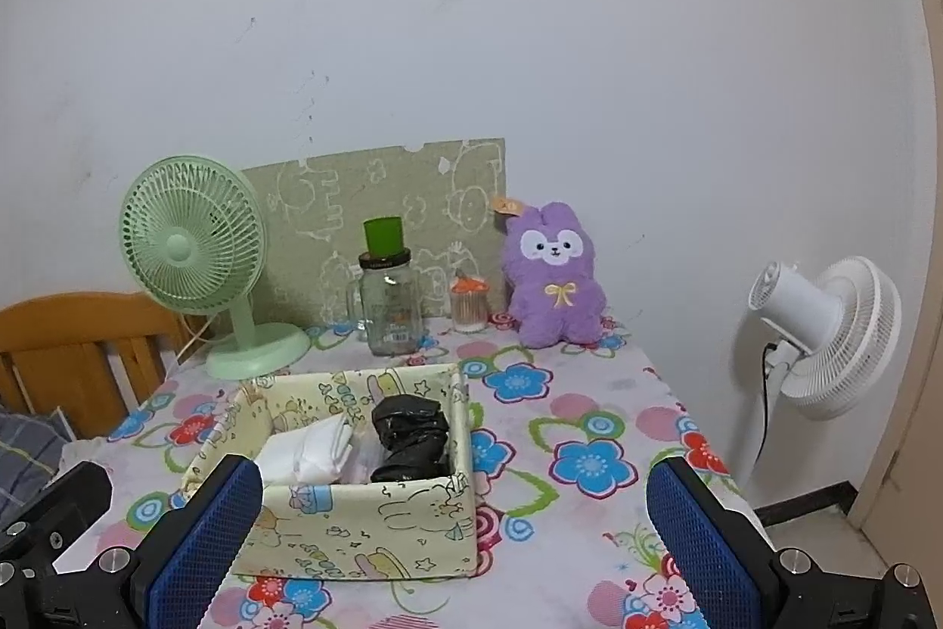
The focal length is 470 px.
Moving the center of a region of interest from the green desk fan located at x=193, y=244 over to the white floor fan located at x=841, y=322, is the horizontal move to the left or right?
right
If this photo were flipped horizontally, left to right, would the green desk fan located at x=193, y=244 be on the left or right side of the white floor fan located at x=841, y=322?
right
